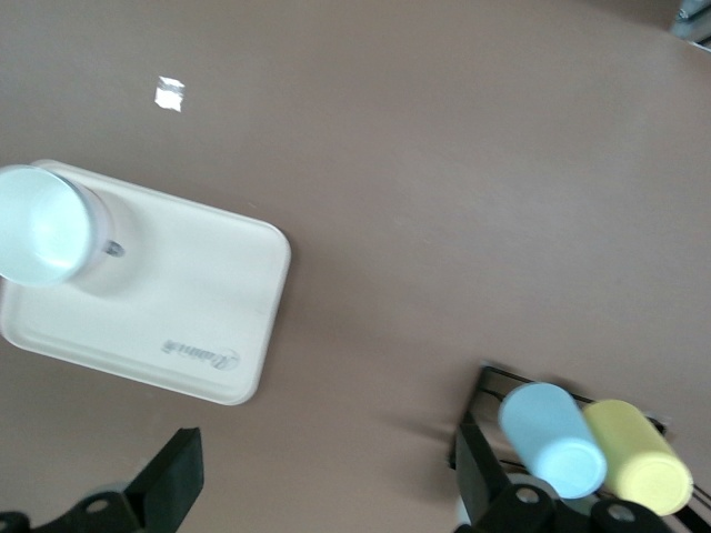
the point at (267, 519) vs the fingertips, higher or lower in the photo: lower
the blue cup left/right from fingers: right: 17.3 centimetres
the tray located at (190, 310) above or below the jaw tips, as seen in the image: above
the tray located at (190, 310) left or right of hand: left
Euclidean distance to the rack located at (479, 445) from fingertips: 5.8 centimetres
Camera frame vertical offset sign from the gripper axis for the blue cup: down
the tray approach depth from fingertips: 33.4 centimetres
